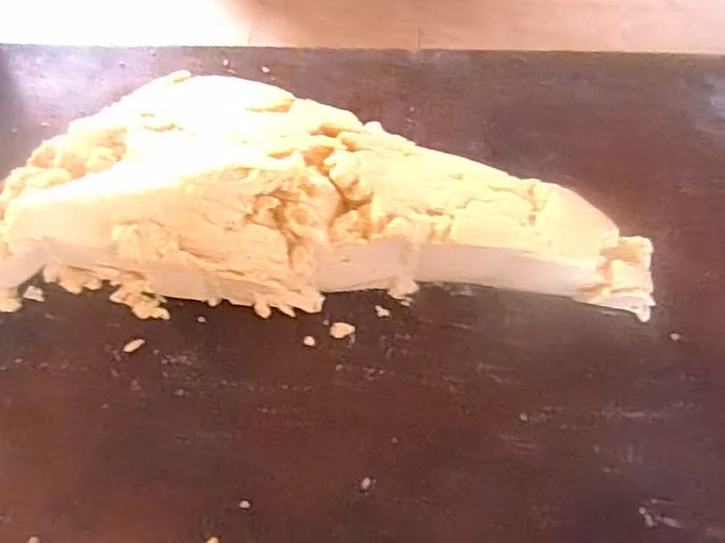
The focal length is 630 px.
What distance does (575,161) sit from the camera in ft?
3.16

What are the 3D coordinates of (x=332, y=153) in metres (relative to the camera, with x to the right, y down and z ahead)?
(-0.038, -0.140, 0.739)

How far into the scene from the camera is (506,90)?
1045 mm

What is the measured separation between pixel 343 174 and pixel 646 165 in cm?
49.3

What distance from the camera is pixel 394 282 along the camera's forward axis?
2.562 ft

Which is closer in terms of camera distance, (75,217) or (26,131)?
(75,217)

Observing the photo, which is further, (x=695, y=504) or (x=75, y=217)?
(x=75, y=217)

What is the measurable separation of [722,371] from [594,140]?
1.268 feet

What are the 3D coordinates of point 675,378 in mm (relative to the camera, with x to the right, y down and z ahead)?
(348, 119, 756)

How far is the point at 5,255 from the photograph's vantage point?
0.74m

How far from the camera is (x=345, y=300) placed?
77.0cm

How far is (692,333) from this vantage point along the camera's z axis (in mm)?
789

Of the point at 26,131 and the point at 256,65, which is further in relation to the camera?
the point at 256,65

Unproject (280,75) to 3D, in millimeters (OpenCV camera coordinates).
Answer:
(-140, -330, 1042)

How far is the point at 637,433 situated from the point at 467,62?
0.65 metres

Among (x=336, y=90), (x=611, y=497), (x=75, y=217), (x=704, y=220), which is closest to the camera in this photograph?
(x=611, y=497)

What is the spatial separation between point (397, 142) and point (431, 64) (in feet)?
1.02

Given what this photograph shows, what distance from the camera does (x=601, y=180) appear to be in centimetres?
94.4

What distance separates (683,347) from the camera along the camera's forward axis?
2.552 feet

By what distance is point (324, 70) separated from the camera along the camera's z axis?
3.432 feet

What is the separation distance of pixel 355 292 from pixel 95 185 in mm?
343

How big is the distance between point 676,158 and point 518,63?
29.5 cm

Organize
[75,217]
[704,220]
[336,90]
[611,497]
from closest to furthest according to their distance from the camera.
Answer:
[611,497], [75,217], [704,220], [336,90]
